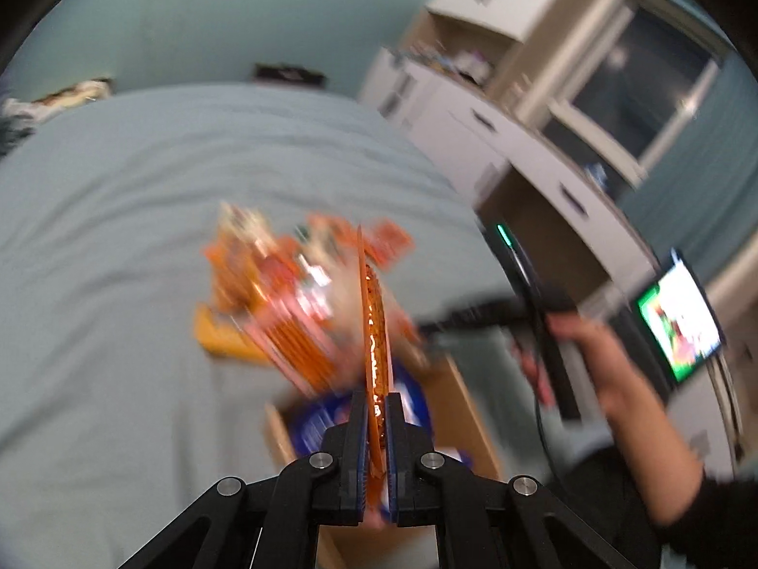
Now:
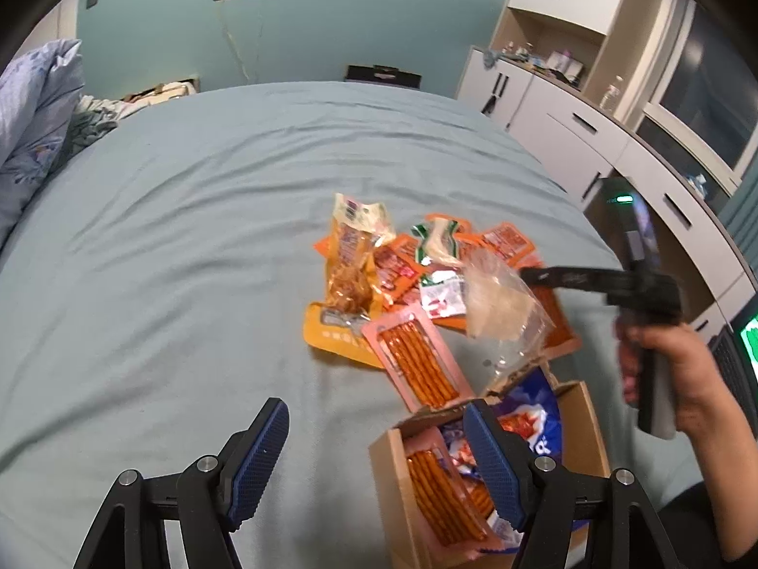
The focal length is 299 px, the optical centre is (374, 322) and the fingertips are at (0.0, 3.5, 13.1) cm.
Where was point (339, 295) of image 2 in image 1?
[226, 298]
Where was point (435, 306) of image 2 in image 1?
[311, 303]
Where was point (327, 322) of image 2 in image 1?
[216, 323]
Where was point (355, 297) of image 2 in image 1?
[239, 299]
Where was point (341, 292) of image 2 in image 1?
[227, 295]
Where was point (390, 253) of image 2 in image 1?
[271, 257]
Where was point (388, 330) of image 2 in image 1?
[269, 326]
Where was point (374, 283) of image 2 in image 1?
[256, 286]
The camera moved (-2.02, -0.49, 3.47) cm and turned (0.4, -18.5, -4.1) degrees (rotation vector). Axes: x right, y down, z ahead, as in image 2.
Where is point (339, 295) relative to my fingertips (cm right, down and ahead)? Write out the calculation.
Same point in image 1: (226, 298)
Lens distortion: small
Corrected for the turn = (226, 298) rotated by (-0.4, 18.5, 4.1) degrees = (335, 296)
Disparity in x = 335 - 339 = -4 px, too small to triangulate
Depth by eye ~ 26.0 cm
Right of the camera = (x - centre x) * depth / focal length = (339 - 374) * 26.0 / 299 = -3.0 cm
Down from the camera = (y - centre y) * depth / focal length = (295 - 322) * 26.0 / 299 = -2.3 cm
From the fingertips = (right, down, depth) - fingertips = (-3.0, -2.3, 26.0) - (0.0, 3.5, 13.1) = (-3.0, -5.8, 12.9) cm
If I closed now, would that point be between the fingertips? no
